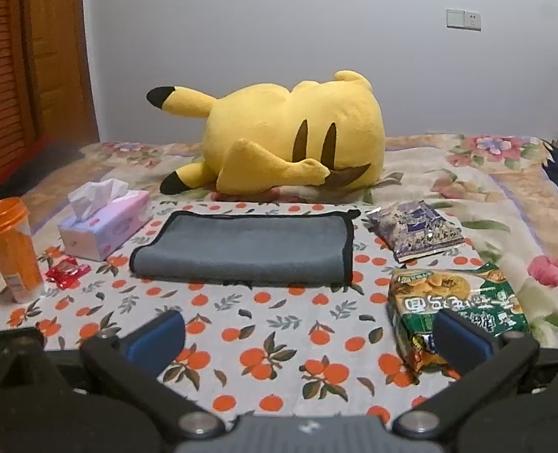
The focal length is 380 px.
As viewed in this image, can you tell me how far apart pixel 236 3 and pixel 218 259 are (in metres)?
1.563

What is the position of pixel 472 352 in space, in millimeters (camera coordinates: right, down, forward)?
(54, 36, 92)

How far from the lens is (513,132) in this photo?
1.575m

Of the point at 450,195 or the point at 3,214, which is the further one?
the point at 450,195

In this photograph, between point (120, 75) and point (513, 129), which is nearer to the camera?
point (513, 129)

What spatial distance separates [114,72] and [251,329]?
6.463 feet

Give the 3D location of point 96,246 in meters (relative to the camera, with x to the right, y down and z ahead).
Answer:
(-0.280, 0.030, 0.526)

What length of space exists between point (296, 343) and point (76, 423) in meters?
0.337

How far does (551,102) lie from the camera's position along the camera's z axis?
56.94 inches

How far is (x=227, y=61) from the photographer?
172.5cm

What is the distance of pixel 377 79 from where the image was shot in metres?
1.626

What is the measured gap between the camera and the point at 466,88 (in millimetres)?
1545

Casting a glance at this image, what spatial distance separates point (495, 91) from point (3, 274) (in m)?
1.938

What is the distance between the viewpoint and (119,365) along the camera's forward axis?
7.5cm

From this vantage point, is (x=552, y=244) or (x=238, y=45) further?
(x=238, y=45)

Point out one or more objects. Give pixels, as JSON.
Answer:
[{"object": "green snack bag", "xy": [454, 308]}]

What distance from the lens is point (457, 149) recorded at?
93.2cm

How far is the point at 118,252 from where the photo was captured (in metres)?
0.562
